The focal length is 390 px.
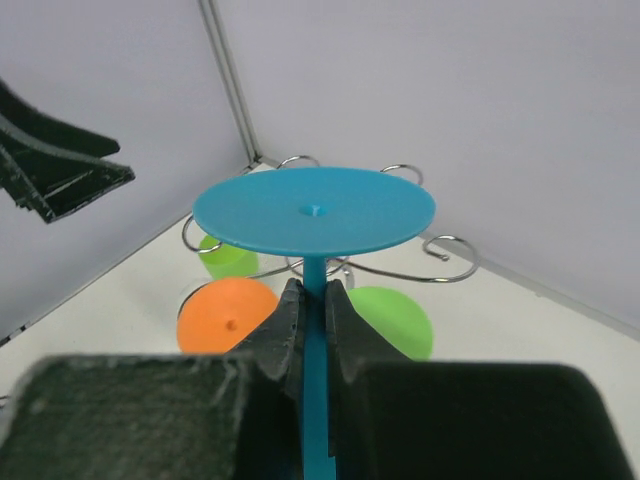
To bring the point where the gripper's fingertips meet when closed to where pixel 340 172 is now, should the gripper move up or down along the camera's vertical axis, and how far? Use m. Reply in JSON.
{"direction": "up", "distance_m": 0.045}

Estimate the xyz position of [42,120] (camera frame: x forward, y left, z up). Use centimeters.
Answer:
(39.8, 28.9, 12.6)

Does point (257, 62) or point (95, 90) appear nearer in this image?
point (95, 90)

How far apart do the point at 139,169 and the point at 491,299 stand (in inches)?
29.92

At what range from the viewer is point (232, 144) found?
3.322 feet

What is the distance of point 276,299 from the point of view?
0.939ft

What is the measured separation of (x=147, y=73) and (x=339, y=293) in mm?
821

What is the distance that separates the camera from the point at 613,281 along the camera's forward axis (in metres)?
0.572

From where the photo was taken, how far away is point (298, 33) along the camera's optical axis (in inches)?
27.41

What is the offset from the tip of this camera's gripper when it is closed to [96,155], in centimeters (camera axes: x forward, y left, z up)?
(28.7, 25.3, 11.6)

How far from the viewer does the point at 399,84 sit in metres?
0.617

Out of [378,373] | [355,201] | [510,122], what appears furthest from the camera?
[510,122]

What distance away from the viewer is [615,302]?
59.2 cm

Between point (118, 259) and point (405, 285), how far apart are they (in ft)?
2.124

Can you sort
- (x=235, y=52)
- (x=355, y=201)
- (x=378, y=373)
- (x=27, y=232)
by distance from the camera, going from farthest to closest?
(x=235, y=52) > (x=27, y=232) > (x=355, y=201) > (x=378, y=373)

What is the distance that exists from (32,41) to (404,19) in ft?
1.930

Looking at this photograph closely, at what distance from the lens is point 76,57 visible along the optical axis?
675 mm

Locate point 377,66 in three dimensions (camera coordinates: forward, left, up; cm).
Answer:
(62.5, -9.0, 28.4)

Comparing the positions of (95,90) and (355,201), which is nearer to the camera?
(355,201)

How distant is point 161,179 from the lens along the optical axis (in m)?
0.903

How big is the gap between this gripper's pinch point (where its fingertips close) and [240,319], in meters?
0.145

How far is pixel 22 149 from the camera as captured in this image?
311mm

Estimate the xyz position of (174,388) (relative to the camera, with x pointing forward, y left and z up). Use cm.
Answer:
(3.3, 1.2, -1.2)

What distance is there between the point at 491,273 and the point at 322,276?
0.632m

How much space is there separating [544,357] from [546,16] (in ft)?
1.483

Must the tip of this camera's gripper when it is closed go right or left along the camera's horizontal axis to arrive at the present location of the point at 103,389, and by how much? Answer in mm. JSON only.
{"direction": "left", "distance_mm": 17}

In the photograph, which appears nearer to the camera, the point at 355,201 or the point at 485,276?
the point at 355,201
